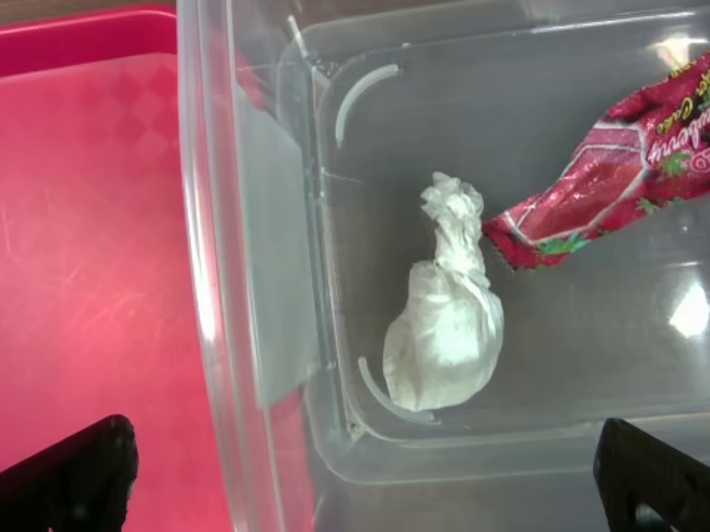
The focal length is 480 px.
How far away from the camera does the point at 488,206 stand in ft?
0.65

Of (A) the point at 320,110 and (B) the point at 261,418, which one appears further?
(A) the point at 320,110

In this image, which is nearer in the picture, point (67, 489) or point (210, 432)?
point (67, 489)

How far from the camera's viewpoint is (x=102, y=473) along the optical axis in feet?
0.28

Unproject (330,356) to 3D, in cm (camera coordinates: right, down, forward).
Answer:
(-1.0, 3.8, 20.1)

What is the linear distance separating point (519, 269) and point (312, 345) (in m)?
0.09

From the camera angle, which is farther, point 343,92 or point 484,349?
point 343,92

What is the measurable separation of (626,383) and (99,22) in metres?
0.27

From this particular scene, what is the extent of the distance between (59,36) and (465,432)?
24.0 centimetres

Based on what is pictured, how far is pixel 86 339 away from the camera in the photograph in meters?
0.21

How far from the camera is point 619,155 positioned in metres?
0.18

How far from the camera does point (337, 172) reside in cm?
20.4

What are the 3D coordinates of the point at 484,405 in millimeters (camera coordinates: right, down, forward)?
(54, 58, 197)

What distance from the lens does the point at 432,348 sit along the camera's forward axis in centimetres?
16.1

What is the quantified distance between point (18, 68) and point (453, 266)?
0.689 feet

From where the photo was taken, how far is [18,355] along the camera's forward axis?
0.21 meters

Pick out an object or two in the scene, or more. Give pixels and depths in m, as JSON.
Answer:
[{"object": "white tissue", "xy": [444, 316], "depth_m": 0.162}, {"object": "red wrapper", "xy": [658, 141], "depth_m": 0.179}]

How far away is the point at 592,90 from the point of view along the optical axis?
195 millimetres
